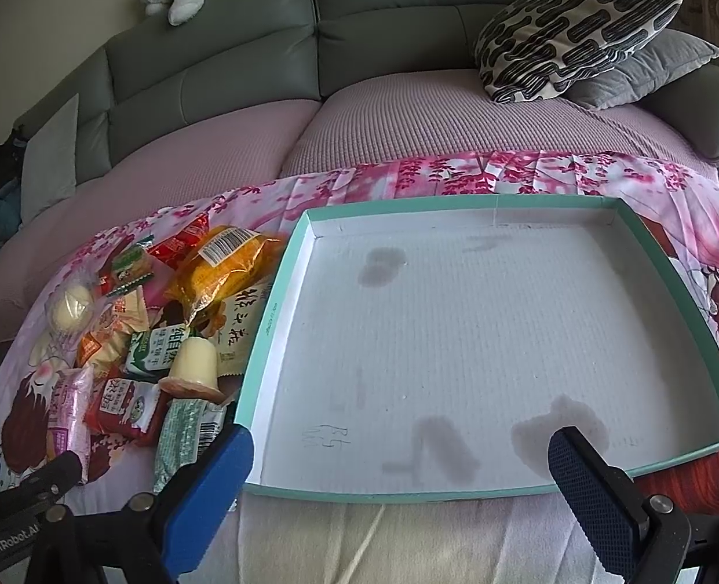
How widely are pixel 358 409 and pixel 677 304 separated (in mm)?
236

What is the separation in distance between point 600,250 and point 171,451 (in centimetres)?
35.1

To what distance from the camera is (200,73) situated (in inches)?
33.51

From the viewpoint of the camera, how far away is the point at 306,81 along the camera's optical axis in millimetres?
877

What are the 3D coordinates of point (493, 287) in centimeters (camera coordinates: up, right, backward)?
(0.4, 9.5, -24.3)

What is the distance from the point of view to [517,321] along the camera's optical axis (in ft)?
0.71

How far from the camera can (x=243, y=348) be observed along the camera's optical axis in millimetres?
235

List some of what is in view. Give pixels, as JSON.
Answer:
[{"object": "grey sofa", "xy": [391, 0]}]

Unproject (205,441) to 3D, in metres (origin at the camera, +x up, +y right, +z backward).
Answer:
(-0.082, -0.090, -0.177)

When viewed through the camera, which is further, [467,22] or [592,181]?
[467,22]

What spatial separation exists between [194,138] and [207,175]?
0.31 metres

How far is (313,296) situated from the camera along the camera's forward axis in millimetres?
271

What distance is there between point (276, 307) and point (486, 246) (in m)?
0.17

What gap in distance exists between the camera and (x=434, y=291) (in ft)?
0.82

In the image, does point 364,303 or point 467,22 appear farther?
point 467,22

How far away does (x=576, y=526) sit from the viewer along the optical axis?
12.3 centimetres

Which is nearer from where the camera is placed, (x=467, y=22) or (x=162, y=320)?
(x=162, y=320)

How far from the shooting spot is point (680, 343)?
0.556ft
